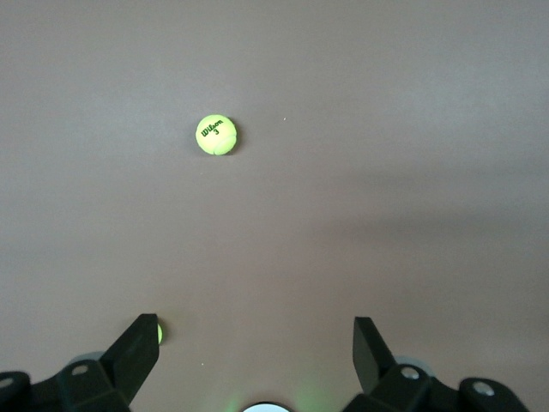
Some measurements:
At which pixel can you see a ball, and how far away, in inches?
Answer:
x=215, y=134, 21.6 inches
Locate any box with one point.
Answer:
Not in view
